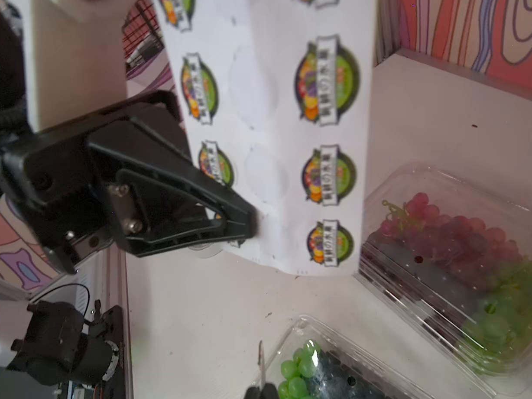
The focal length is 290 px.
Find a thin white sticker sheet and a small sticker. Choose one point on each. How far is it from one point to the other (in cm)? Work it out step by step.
Thin white sticker sheet: pixel (270, 41), depth ≈ 9.4 cm
Small sticker: pixel (328, 175), depth ≈ 11.3 cm
Difference in the image plane ≈ 4.3 cm
Depth difference = 11.3 - 9.4 = 1.9 cm
Straight-line distance = sqrt(difference in the image plane^2 + depth difference^2) = sqrt(4.3^2 + 1.9^2) = 4.7 cm
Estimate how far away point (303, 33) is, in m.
0.090
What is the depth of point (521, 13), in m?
0.407
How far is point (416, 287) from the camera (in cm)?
29.8
